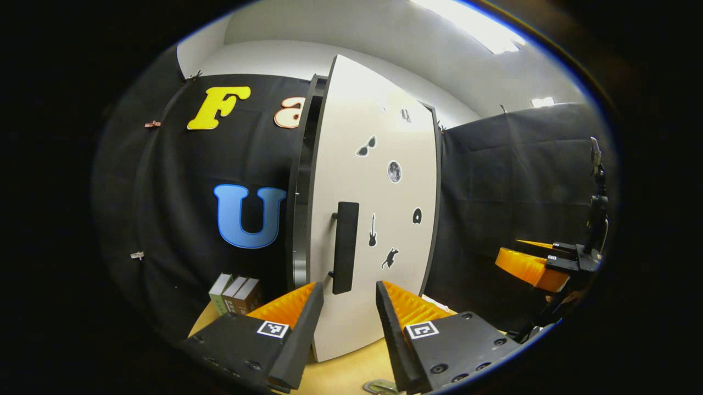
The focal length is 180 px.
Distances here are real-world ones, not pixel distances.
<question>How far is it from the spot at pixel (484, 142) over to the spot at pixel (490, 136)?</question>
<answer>6.2 cm</answer>
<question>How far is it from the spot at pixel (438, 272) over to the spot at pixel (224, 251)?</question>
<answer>118.3 cm</answer>
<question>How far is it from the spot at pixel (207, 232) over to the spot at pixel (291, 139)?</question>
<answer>64.6 cm</answer>
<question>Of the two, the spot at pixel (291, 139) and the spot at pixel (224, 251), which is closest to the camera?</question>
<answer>the spot at pixel (224, 251)</answer>
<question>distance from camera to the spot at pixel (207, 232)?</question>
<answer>58.4 cm</answer>
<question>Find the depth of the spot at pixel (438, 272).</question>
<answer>91.4 cm</answer>
